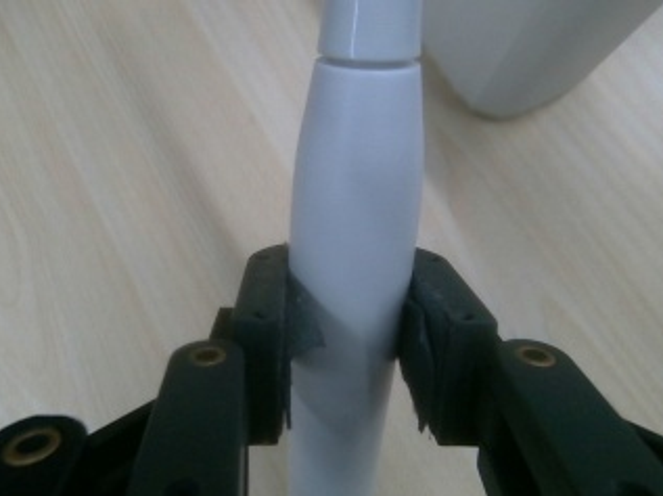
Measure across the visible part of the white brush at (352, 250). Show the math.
True size: about 2.3 cm
Endpoints: (289, 246), (412, 254)
Apparent size = sqrt((412 - 289)^2 + (254 - 246)^2) = 123 px
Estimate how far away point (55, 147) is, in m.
0.203
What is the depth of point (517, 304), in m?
0.189
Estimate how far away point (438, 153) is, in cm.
20.4
